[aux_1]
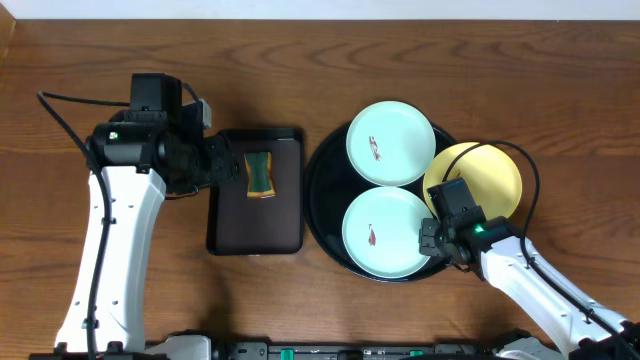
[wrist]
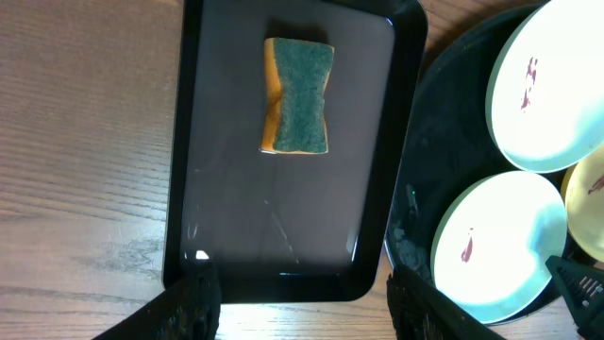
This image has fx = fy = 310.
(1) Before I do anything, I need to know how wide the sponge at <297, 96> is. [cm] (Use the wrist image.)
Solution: 4.9
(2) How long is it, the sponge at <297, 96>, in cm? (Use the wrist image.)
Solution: 9.0
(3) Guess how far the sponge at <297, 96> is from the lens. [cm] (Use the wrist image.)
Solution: 24.8
